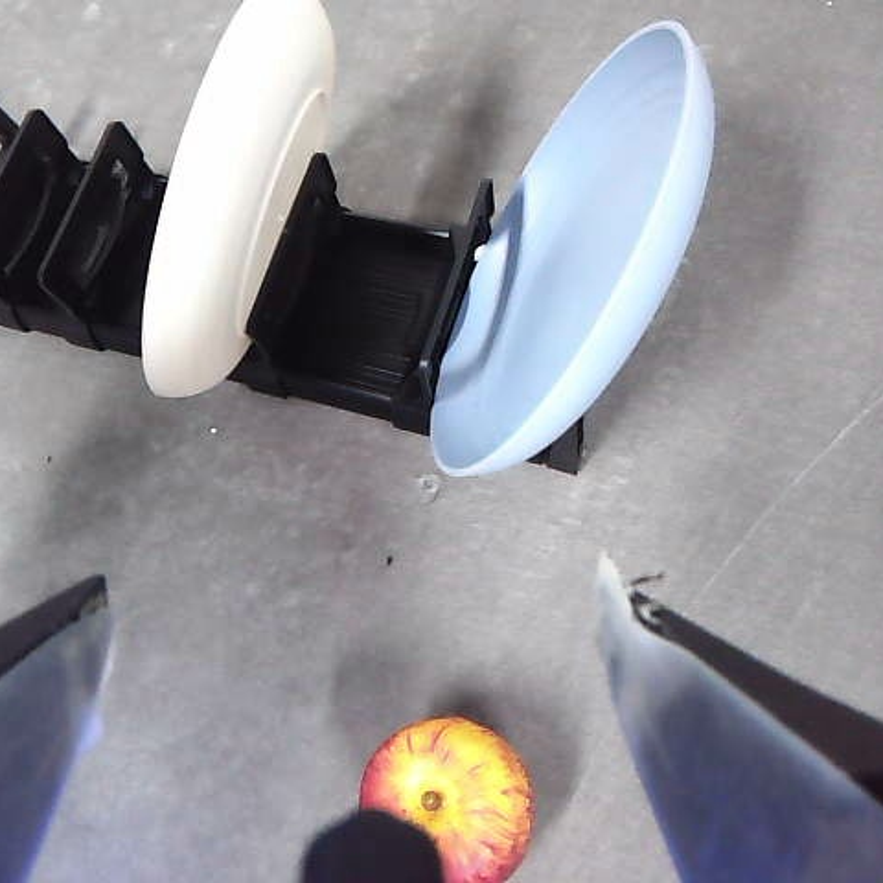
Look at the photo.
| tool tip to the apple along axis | 14 centimetres |
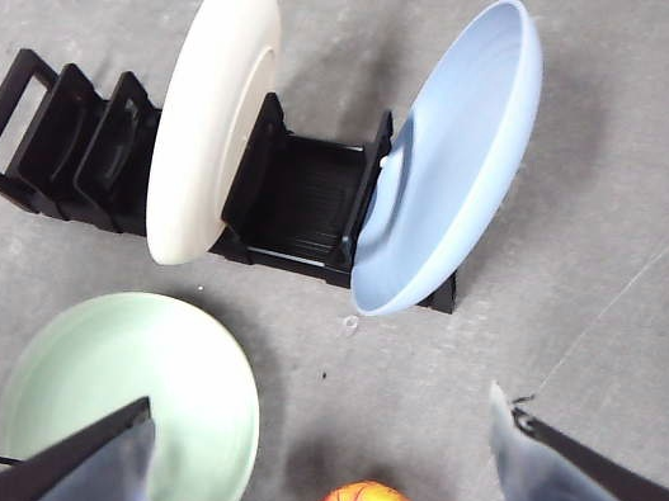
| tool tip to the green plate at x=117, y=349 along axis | 31 centimetres |
